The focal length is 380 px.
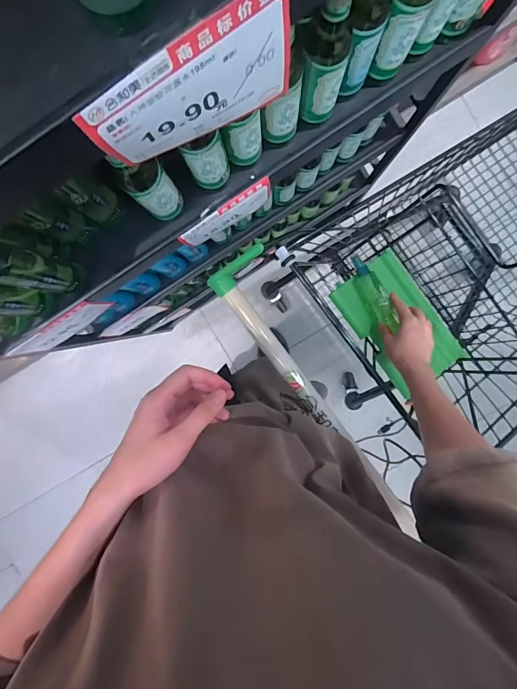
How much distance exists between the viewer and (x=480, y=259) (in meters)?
0.956

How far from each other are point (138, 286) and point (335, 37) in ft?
1.651

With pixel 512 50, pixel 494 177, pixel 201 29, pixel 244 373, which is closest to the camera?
pixel 201 29

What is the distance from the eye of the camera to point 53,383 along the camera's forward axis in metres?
1.507

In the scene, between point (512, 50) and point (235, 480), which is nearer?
point (235, 480)

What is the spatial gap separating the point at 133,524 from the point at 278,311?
1.088 m

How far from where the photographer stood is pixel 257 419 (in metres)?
0.436

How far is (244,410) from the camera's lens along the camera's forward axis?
44.5 centimetres

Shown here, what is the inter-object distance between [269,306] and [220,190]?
0.836 m

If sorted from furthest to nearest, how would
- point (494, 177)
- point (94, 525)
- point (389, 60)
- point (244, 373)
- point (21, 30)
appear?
point (494, 177) → point (244, 373) → point (389, 60) → point (94, 525) → point (21, 30)

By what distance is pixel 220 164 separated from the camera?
1.478 feet

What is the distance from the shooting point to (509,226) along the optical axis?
3.055 feet

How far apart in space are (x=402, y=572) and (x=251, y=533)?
0.342ft

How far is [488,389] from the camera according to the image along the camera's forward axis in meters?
0.761

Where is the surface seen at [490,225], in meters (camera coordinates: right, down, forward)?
(0.570, -0.293, 0.939)

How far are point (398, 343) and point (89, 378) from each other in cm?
125.6

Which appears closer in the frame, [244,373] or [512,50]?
[244,373]

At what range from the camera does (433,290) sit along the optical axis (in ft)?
3.266

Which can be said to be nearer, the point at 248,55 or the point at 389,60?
the point at 248,55

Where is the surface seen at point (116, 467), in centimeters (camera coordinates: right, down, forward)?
(-12.5, 10.9, 33.6)

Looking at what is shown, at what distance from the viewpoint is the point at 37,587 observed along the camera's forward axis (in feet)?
1.039

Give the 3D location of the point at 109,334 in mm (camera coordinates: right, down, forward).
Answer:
(-322, -21, 824)

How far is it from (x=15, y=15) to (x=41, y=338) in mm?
401
